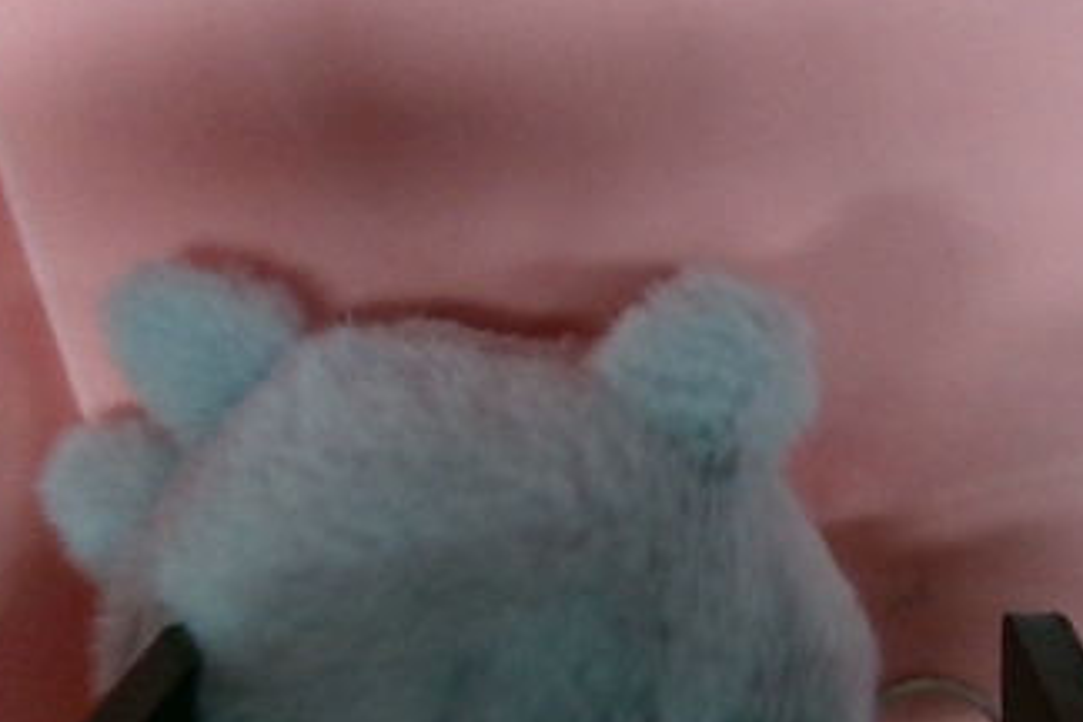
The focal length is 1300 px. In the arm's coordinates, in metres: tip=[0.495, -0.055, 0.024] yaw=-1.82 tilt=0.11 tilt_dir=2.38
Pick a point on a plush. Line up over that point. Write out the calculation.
Plush: pixel (523, 620)
Going straight down, the gripper lands at: (620, 643)
Offset right in the picture ≈ -0.006 m
Offset up in the picture ≈ 0.023 m
Picture right, in the arm's axes = (cos(yaw), sin(yaw)) = (cos(-1.82), sin(-1.82)) = (-0.247, -0.969)
Picture up, in the arm's axes = (-sin(yaw), cos(yaw)) = (0.969, -0.247)
Move = offset right * picture right + offset up * picture up = -0.006 * (-0.247, -0.969) + 0.023 * (0.969, -0.247) = (0.024, 0.000) m
Target = tip + move = (0.495, -0.055) + (0.024, 0.000) = (0.519, -0.055) m
Distance to move = sqrt(0.024^2 + 0.000^2) = 0.024 m
Already lined up (within 0.02 m)? 0.024 >= 0.02, so no
